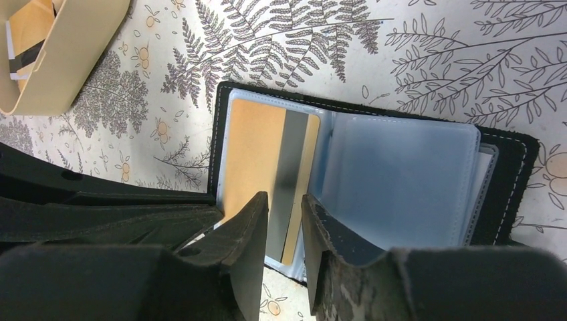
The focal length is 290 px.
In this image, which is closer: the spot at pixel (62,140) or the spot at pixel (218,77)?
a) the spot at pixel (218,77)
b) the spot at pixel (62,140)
a

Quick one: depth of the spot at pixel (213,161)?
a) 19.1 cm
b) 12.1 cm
a

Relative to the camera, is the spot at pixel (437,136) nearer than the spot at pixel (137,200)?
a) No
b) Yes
b

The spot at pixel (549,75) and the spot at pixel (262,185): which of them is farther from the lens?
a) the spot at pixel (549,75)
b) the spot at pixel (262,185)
b

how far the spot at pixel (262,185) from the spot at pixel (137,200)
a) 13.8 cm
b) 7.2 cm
b

